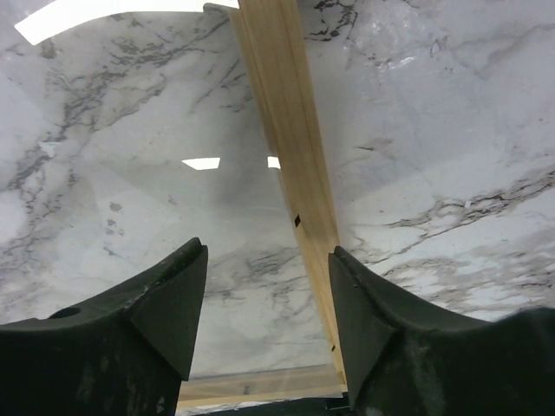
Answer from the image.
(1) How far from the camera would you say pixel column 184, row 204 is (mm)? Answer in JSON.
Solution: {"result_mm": 163}
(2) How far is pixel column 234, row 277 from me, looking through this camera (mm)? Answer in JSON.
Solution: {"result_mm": 202}
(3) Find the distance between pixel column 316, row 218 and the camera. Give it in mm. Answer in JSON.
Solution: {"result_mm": 153}
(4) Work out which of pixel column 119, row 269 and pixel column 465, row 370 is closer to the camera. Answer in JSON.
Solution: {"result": "pixel column 465, row 370"}
